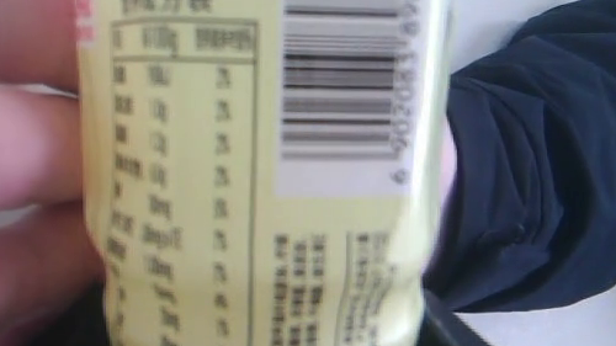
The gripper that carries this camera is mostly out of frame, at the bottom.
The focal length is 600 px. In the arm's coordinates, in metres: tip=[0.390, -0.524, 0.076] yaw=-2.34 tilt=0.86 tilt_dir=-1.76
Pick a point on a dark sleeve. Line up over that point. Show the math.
Dark sleeve: pixel (535, 173)
Where the gripper would land: (59, 290)
Error right in the image ≈ 0.164 m
Error up in the image ≈ 0.040 m
Image right, in the arm's axes = (cos(yaw), sin(yaw)) = (cos(-2.34), sin(-2.34)) = (-0.696, -0.718)
Image up, in the arm's axes = (-sin(yaw), cos(yaw)) = (0.718, -0.696)
Move = error right · image right + error up · image up = 0.164 · (-0.696, -0.718) + 0.040 · (0.718, -0.696) = (-0.085, -0.146) m
Goal = tip + move = (0.390, -0.524) + (-0.085, -0.146) = (0.305, -0.670) m
Length of the move = √((-0.085)² + (-0.146)²) = 0.169 m
Lined up before moving (within 0.02 m)? 0.169 ≥ 0.02, so no
